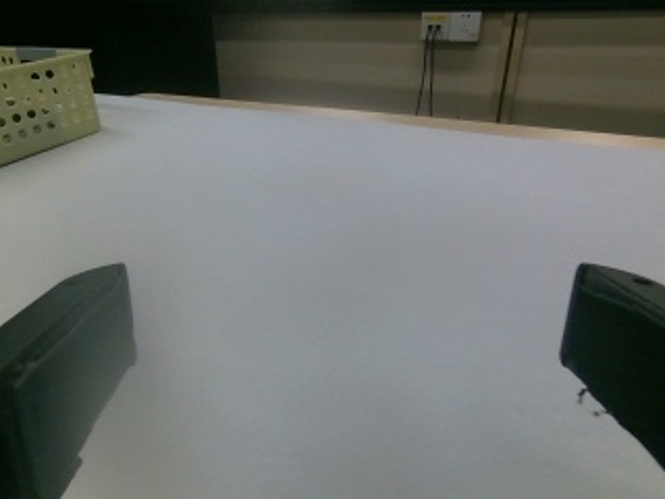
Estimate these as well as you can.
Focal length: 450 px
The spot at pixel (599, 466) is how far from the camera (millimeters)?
152 millimeters

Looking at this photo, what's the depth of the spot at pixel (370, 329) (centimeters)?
20.9 centimeters

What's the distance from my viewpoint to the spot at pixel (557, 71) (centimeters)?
135.1 centimeters

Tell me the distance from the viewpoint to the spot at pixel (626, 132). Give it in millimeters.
1355 millimeters

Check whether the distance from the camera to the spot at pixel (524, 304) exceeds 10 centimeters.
Yes

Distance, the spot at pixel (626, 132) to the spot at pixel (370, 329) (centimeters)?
146.5 centimeters

